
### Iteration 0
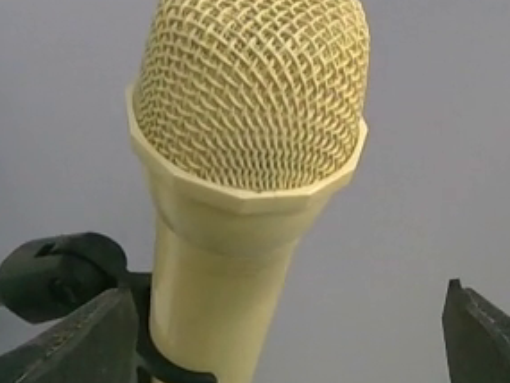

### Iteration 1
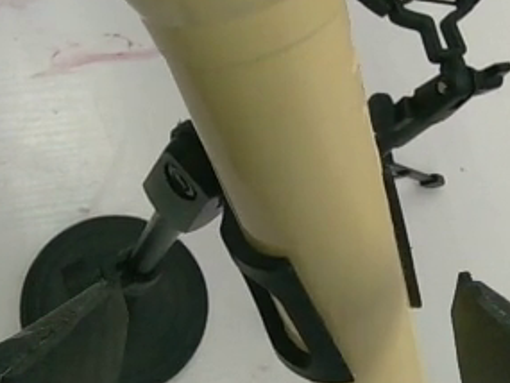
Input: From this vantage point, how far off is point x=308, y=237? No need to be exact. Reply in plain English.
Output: The camera is 14 centimetres from point x=308, y=237.
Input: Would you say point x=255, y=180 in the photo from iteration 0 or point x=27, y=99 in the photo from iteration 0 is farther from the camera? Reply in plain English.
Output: Point x=27, y=99 in the photo from iteration 0 is further away.
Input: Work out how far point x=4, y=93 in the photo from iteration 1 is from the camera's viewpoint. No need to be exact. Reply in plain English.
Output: Somewhere near 48 centimetres.
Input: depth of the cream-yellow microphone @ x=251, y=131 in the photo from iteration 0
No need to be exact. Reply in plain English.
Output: Around 12 centimetres.
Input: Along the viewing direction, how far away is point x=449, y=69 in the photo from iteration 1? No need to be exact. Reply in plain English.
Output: About 34 centimetres from the camera.
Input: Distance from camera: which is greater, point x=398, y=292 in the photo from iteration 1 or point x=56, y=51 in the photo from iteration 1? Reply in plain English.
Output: Point x=56, y=51 in the photo from iteration 1 is the farther one.
